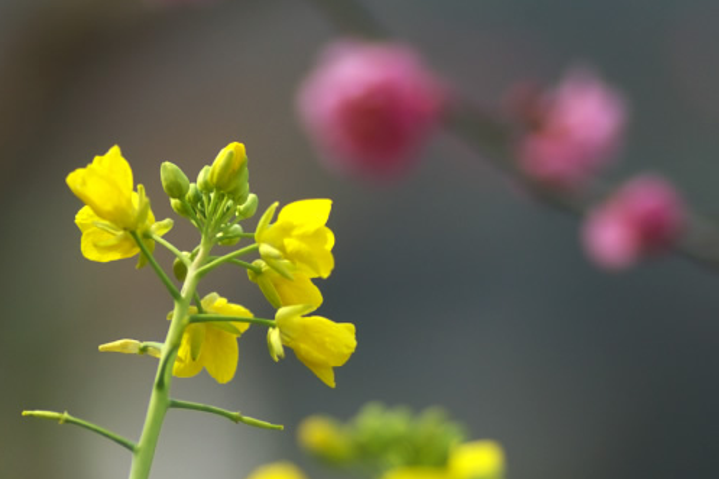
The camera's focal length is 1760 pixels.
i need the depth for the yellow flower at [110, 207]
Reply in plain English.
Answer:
It's about 0.28 m away.
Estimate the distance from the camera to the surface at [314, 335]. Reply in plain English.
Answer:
About 0.27 m.
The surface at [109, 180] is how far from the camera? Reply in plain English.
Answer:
About 0.27 m from the camera.
